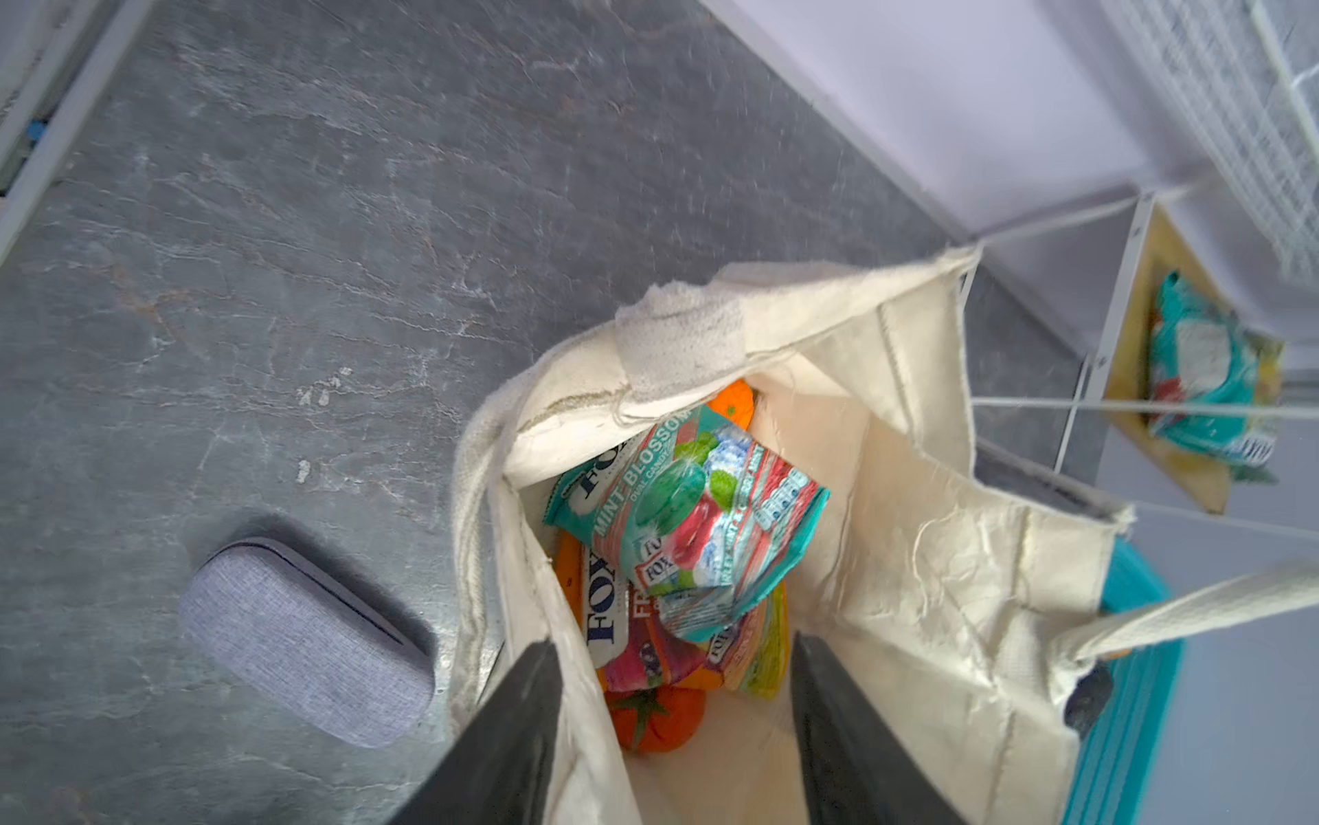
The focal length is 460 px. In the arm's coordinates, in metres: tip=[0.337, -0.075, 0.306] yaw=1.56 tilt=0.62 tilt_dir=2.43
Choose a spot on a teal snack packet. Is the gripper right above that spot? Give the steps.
Teal snack packet: at (686, 513)
Going straight down, the gripper lands at: (503, 474)
Offset right in the image ≈ 0.087 m
Offset up in the image ≈ -0.009 m
Image right, in the arm's axes = (cos(yaw), sin(yaw)) = (cos(1.56), sin(1.56)) = (0.011, 1.000)
Image up, in the arm's axes = (-sin(yaw), cos(yaw)) = (-1.000, 0.011)
Move = offset right × image right + offset up × image up = 0.087 × (0.011, 1.000) + (-0.009) × (-1.000, 0.011) = (0.010, 0.087) m
Goal = tip + move = (0.337, -0.075) + (0.010, 0.087) = (0.347, 0.012) m
Length of the move = √(0.010² + 0.087²) = 0.088 m
Lined up (within 0.02 m)? 0.088 ≥ 0.02, so no
